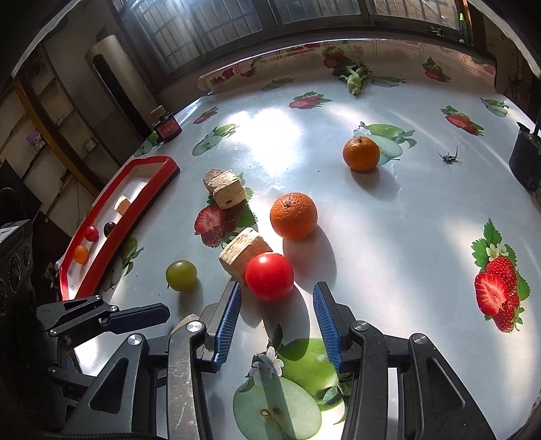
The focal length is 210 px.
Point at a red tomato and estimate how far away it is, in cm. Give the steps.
Pixel: (269, 275)
Endpoints: (263, 253), (275, 299)
Size in the image = √((275 − 263)² + (299 − 253)²) = 48 px
True size ≈ 3.1 cm
Distance from the camera = focal length × true size ÷ size in the image = 210 × 3.1 ÷ 48 = 13.6 cm
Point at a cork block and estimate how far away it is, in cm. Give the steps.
Pixel: (228, 193)
Endpoints: (212, 197), (240, 183)
Size in the image = √((240 − 212)² + (197 − 183)²) = 31 px
True size ≈ 3.0 cm
Distance from the camera = focal length × true size ÷ size in the image = 210 × 3.0 ÷ 31 = 20.3 cm
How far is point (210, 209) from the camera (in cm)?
22.0
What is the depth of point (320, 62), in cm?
40.5
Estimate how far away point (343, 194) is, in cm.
17.6
